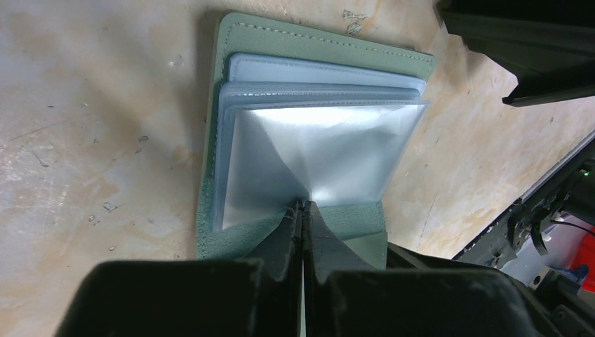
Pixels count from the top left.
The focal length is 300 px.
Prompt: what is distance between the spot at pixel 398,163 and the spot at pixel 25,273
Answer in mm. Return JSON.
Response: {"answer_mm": 170}

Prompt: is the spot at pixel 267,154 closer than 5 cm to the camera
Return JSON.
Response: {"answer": false}

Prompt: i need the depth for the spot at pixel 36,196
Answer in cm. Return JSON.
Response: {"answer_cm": 9.5}

